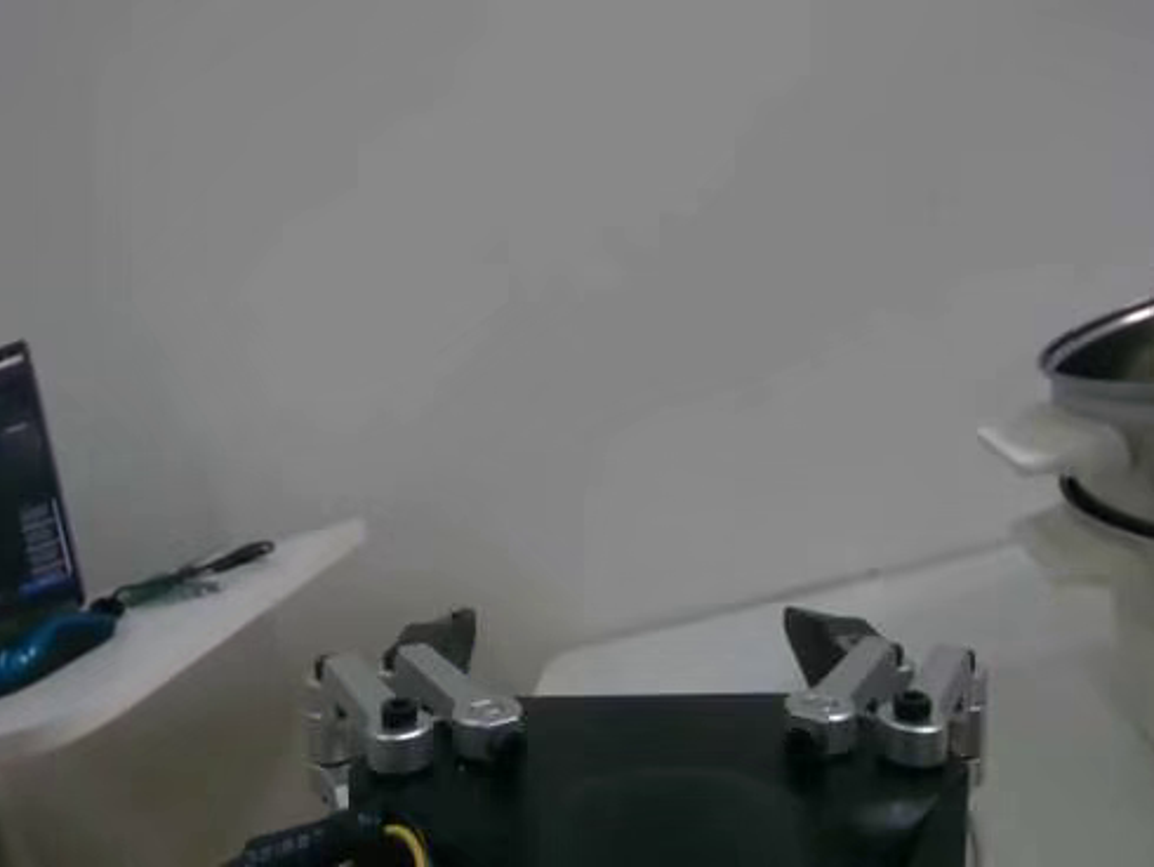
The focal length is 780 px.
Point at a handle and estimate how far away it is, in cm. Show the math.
Location: (1051, 444)
Edges: (980, 439), (1124, 439)
Size in pixels = 1124 - 980 = 144 px
Physical size ≈ 7.3 cm
Depth = focal length · physical size / size in pixels = 780 · 7.3 / 144 = 39.5 cm
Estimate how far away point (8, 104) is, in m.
0.795
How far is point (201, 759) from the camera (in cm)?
92.8
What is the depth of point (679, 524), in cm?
76.2
